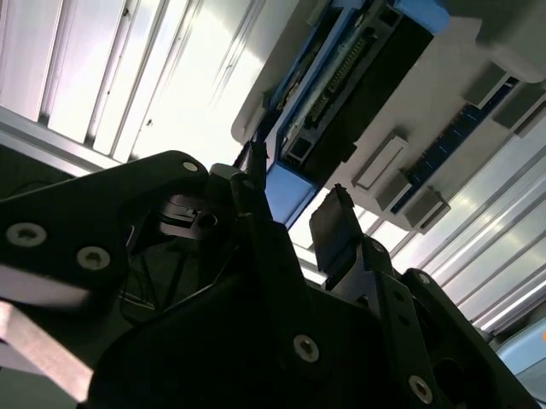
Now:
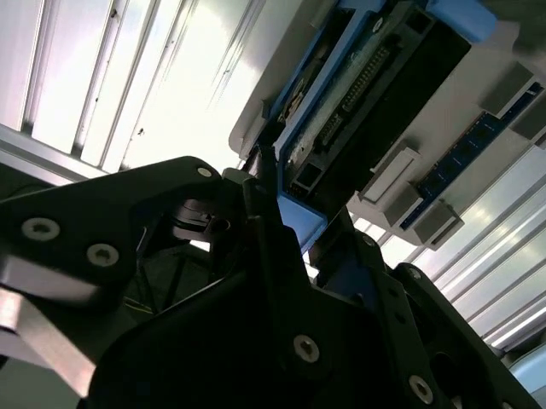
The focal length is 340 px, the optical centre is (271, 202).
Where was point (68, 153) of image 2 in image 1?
[81, 143]
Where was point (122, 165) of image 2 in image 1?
[131, 154]
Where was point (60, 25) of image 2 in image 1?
[76, 23]
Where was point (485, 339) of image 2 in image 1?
[474, 323]
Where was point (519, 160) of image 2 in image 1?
[501, 149]
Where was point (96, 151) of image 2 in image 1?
[107, 141]
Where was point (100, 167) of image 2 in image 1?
[111, 156]
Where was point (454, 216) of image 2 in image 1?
[441, 201]
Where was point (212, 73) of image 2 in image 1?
[215, 68]
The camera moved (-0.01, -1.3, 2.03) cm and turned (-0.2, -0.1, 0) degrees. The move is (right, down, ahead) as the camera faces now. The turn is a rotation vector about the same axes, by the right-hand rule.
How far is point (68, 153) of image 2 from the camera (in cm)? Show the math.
In image 1: (81, 143)
Lens distortion: small
With the camera's turn undone = (81, 143) rotated by (0.2, 0.1, 0) degrees = (82, 142)
Shift in x = 82 - 68 = 14 px
Pixels from centre = 82 - 271 = -189 px
Depth = (focal length * move right - pixels from centre * move ahead) / shift = (340 * (-0.01) - (-189) * 2.03) / 14 = (-3.4 - (-383.67)) / 14 = 380.27 / 14 = 27.2 cm
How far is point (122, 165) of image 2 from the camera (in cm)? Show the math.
In image 1: (131, 154)
Lens distortion: small
With the camera's turn undone = (131, 154) rotated by (0.2, 0.1, 0) degrees = (132, 153)
Shift in y = 153 - 165 = -12 px
Pixels from centre = 153 - 202 = -49 px
Depth = (focal length * move down - pixels from centre * move ahead) / shift = (340 * (-1.3) - (-49) * 2.03) / (-12) = (-442 - (-99.47)) / (-12) = -342.53 / (-12) = 28.5 cm
